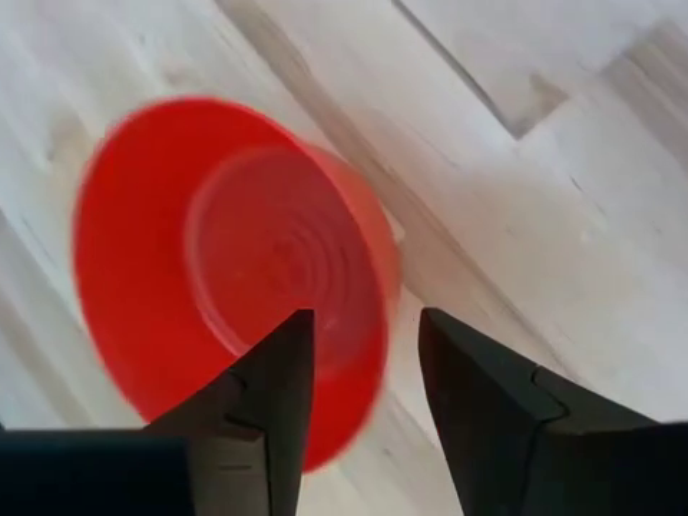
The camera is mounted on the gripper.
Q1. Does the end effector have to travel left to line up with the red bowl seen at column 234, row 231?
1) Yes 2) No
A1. 1

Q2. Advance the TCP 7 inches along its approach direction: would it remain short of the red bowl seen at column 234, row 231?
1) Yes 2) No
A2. 2

